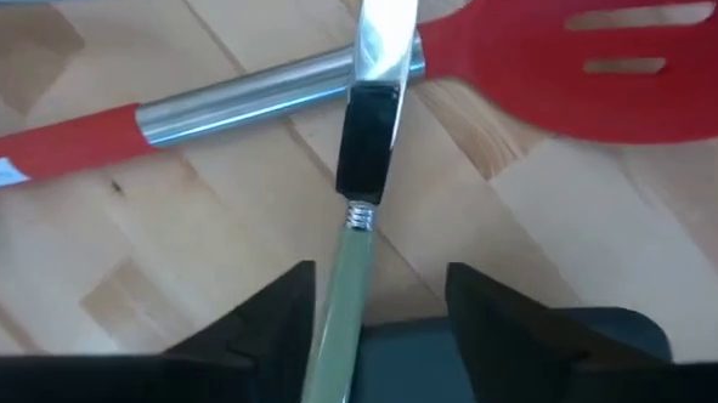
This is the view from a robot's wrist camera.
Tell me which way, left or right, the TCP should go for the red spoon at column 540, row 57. Right
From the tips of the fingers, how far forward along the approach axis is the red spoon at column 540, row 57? 4.3 centimeters
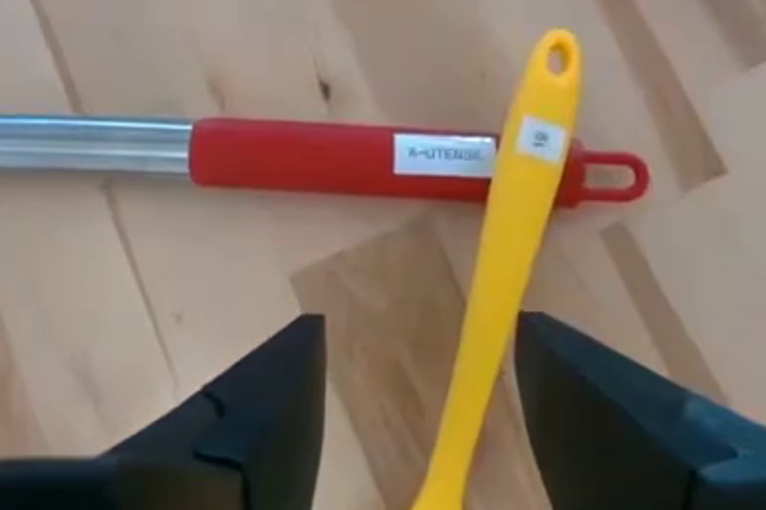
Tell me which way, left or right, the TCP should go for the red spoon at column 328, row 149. Left
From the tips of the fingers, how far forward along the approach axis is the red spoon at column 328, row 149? 8.4 centimeters
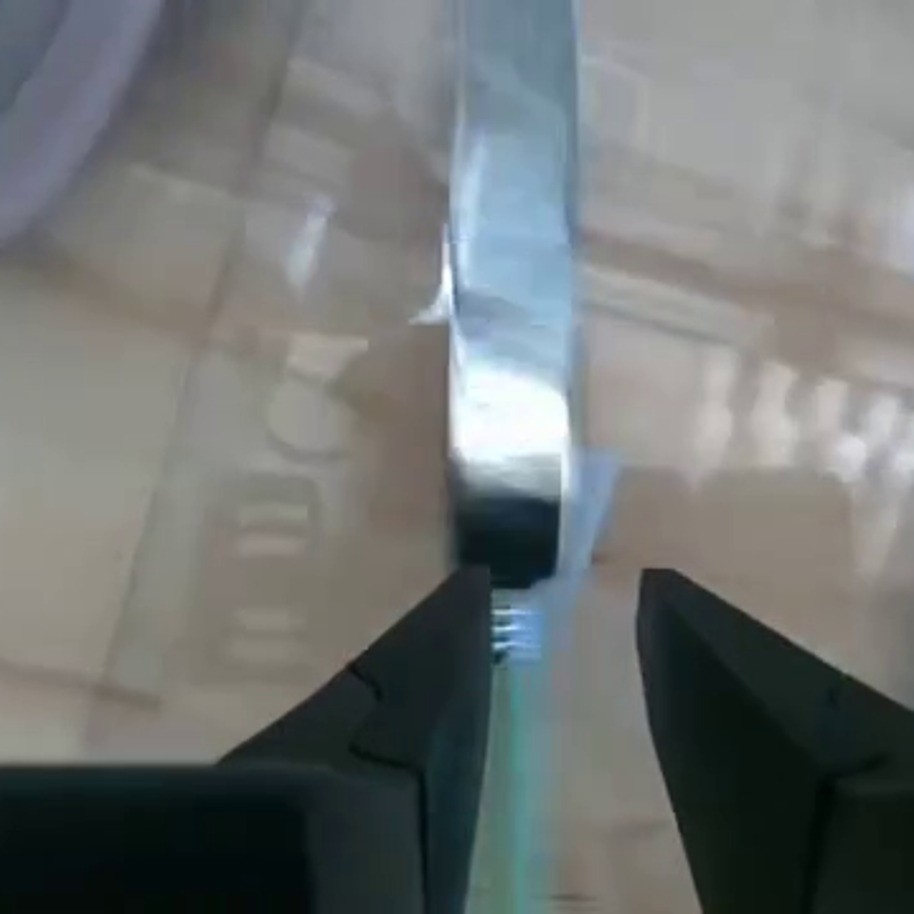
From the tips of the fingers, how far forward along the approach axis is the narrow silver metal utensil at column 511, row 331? 1.6 centimeters
